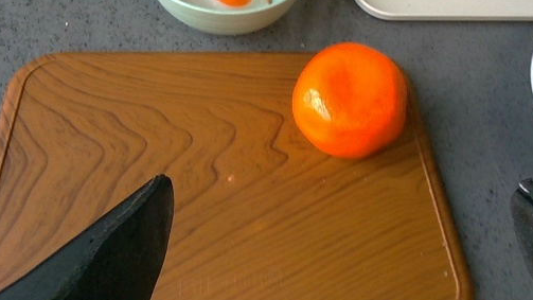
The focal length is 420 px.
Prompt: Is the orange at (x=350, y=92) found on the right side of the jaws from the camera's view?
Response: yes

Prompt: How far to the left or right of where the gripper is pointing is the wooden cutting board at (x=303, y=248) (millimeters)? Positive means right.
Response: -7

